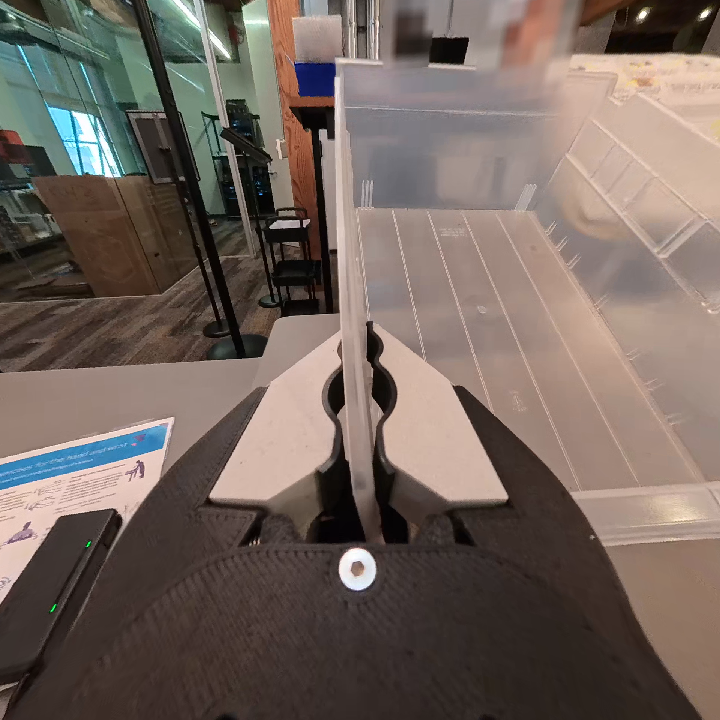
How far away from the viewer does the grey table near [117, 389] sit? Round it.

Around 21 inches.

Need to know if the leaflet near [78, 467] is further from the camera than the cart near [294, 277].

No

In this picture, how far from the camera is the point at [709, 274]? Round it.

The camera is 7 inches from the point at [709, 274].

